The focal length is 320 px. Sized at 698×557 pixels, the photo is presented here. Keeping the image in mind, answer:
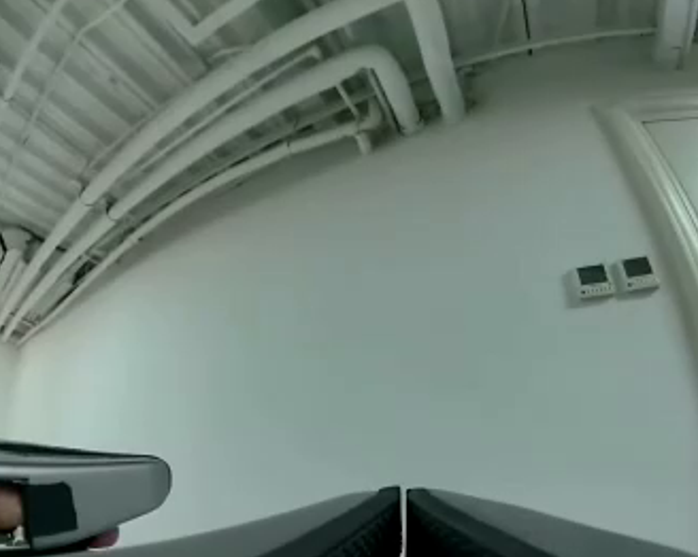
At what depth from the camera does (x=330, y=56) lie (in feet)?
3.401

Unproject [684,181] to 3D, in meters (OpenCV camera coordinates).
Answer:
(0.911, -0.313, 0.604)

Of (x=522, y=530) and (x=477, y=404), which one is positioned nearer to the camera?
(x=522, y=530)

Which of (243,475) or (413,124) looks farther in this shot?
(413,124)

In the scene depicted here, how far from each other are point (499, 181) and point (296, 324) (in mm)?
764

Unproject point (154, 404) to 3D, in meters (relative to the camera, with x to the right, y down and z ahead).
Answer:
(-0.844, 0.508, 1.225)

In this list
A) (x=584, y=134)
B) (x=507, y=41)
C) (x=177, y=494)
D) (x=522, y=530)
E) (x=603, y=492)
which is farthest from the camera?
(x=507, y=41)

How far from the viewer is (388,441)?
0.692 m

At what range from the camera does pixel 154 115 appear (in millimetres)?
1279

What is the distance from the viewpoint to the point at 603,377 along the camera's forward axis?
0.524 m

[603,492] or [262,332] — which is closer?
[603,492]

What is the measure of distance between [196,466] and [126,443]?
0.565 m

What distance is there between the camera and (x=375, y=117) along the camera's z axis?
3.834ft

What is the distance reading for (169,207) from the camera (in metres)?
1.642

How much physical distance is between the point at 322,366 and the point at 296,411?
148mm

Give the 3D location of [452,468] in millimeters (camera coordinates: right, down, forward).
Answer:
(215, 411, 591)

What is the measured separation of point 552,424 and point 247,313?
3.331 feet

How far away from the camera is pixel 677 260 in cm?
52.9

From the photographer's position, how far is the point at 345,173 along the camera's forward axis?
1.260 meters

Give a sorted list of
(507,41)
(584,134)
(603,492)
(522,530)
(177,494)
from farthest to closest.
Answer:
(507,41) > (177,494) > (584,134) > (603,492) > (522,530)

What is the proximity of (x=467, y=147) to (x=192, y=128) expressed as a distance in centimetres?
108.6

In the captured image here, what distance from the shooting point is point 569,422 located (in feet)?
1.704

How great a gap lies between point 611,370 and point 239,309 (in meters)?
1.174
